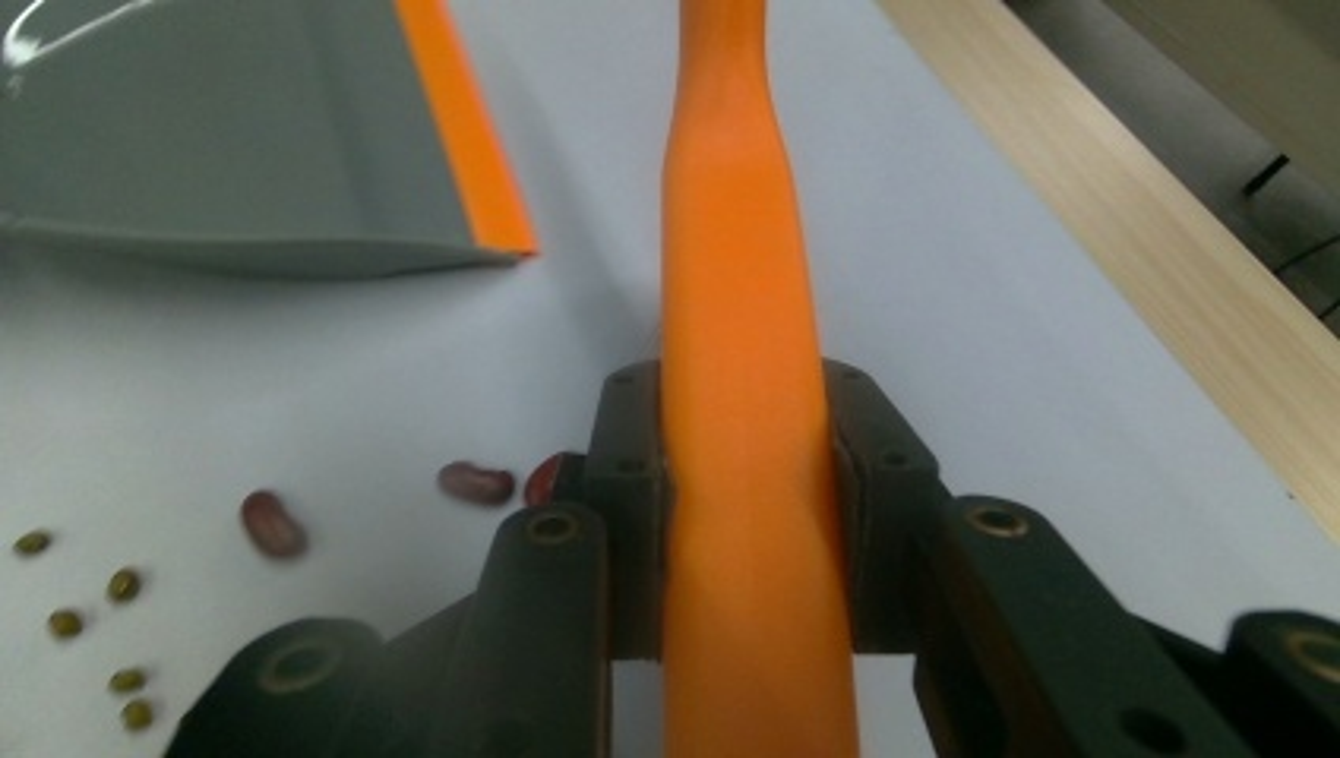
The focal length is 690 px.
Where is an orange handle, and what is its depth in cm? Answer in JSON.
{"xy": [760, 702], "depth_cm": 7.1}
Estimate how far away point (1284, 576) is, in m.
0.169
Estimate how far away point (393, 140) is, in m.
0.190
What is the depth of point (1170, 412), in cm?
19.0
